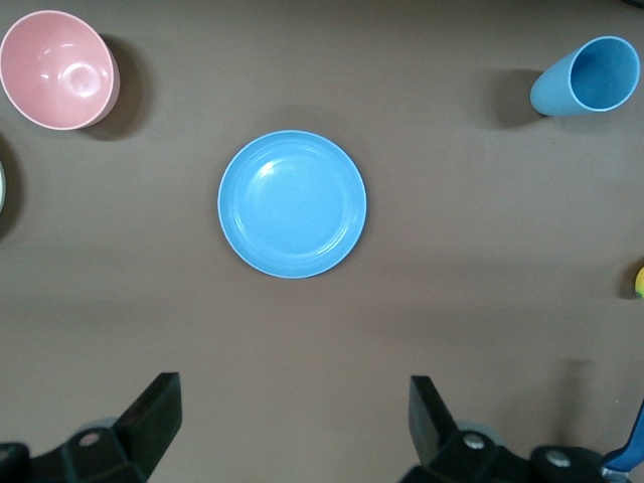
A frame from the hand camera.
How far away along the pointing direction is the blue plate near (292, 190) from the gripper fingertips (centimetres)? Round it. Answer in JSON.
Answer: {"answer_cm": 39}
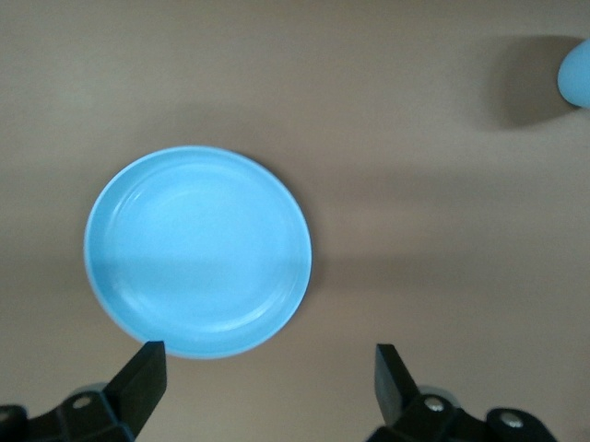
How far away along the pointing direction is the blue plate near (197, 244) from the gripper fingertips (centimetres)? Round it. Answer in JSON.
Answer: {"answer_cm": 17}
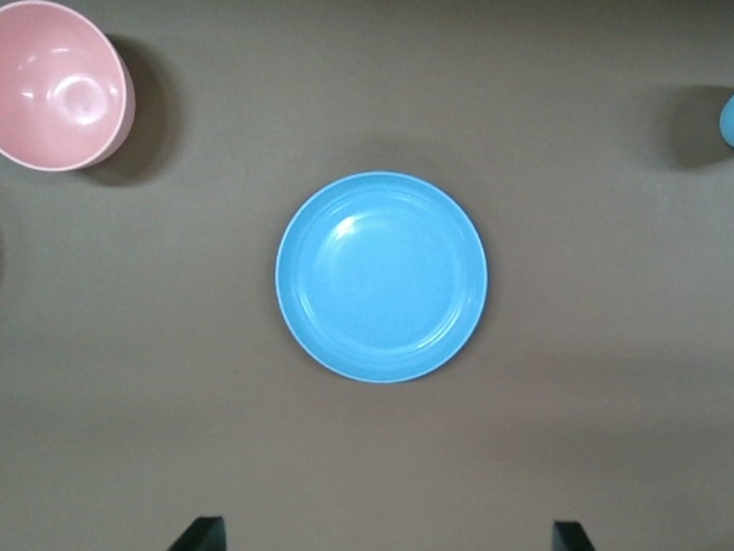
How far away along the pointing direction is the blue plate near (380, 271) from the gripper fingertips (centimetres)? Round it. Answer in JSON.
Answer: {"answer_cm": 39}
